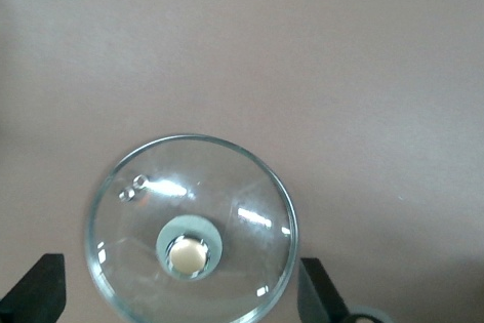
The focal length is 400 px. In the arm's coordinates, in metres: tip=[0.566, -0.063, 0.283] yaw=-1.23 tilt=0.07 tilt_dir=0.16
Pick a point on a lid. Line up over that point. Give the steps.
Lid: pixel (241, 186)
Spot straight below the gripper: (195, 179)
Error right in the picture ~ 0.052 m
Error up in the picture ~ -0.009 m
Picture right, in the arm's axes = (cos(yaw), sin(yaw)) = (cos(-1.23), sin(-1.23)) = (0.334, -0.942)
Picture up, in the arm's axes = (-sin(yaw), cos(yaw)) = (0.942, 0.334)
Move = error right * picture right + error up * picture up = 0.052 * (0.334, -0.942) + (-0.009) * (0.942, 0.334) = (0.009, -0.052) m
Target = tip + move = (0.566, -0.063) + (0.009, -0.052) = (0.575, -0.115) m
Length of the move = sqrt(0.009**2 + (-0.052)**2) = 0.053 m
Lined up to begin with (within 0.02 m)? 0.053 >= 0.02, so no
